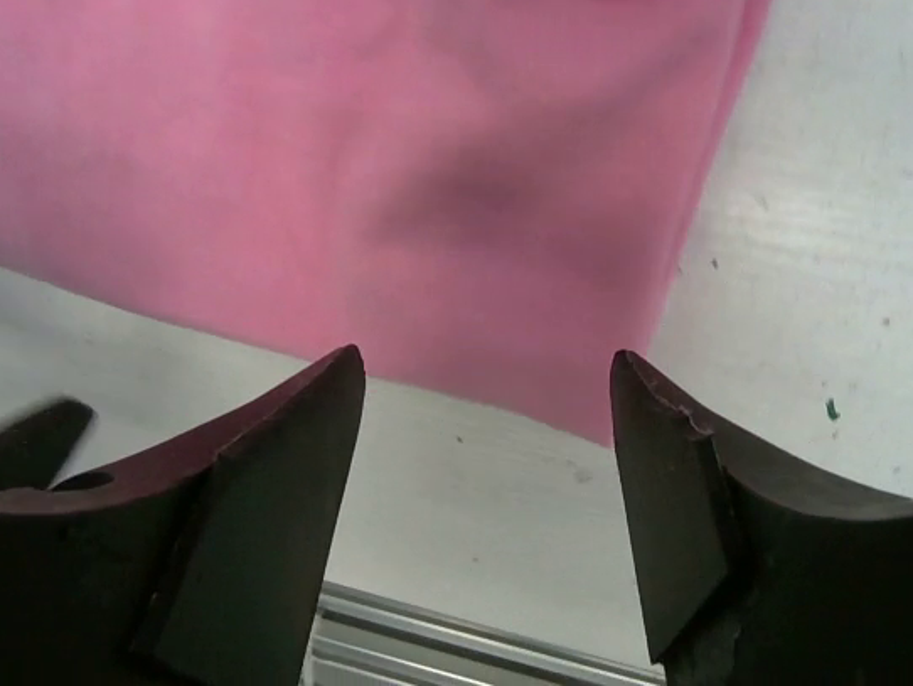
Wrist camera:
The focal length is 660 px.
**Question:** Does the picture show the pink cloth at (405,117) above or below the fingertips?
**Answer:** The pink cloth at (405,117) appears above the fingertips in the picture.

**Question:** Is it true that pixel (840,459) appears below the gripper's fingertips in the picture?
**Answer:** Yes.

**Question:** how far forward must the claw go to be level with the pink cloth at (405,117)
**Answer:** The pink cloth at (405,117) is 8.1 cm ahead.

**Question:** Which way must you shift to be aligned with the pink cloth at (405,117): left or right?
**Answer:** Confirmed: left.

